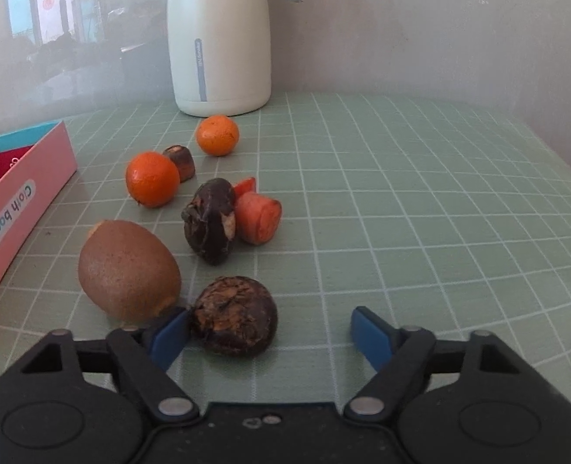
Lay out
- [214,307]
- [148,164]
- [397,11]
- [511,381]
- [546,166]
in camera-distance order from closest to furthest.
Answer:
[511,381]
[214,307]
[148,164]
[546,166]
[397,11]

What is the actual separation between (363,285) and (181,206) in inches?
5.73

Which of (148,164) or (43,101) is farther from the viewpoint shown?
(43,101)

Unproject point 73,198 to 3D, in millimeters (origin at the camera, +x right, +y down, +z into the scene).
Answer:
(-193, -32, 252)

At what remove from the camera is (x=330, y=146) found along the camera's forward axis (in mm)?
317

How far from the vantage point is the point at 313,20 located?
406 mm

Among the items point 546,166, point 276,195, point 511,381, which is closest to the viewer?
point 511,381

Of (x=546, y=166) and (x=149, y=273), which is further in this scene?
(x=546, y=166)

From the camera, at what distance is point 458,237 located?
8.45 inches

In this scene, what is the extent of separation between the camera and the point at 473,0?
364 mm

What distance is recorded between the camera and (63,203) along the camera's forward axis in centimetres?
24.6

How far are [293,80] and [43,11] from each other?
46.5cm

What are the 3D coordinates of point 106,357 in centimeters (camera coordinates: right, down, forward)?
(-5.0, 3.5, 7.7)

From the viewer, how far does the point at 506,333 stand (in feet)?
0.492

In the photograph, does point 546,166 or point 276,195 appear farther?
point 546,166

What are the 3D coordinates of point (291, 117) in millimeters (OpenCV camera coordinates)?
(8, -136, 371)

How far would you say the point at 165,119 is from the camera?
0.385 m

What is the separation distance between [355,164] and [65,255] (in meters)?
0.255

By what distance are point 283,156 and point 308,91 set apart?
23.7cm

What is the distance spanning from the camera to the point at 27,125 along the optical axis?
18.28 inches

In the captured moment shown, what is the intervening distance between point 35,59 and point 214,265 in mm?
558

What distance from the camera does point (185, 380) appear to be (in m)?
0.135

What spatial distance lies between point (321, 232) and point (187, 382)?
0.420 ft
